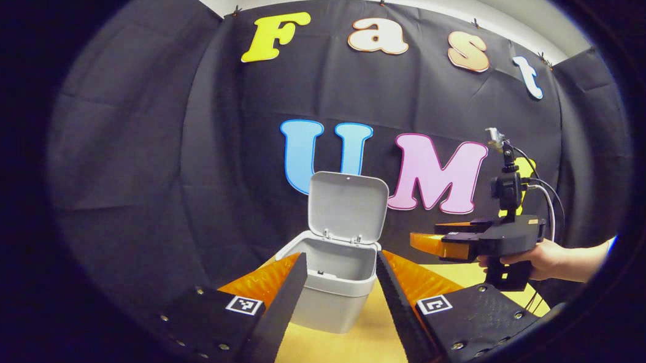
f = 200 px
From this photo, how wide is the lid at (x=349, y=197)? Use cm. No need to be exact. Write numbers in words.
Twenty centimetres
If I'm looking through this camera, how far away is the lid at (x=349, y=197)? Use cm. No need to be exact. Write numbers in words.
Forty-eight centimetres
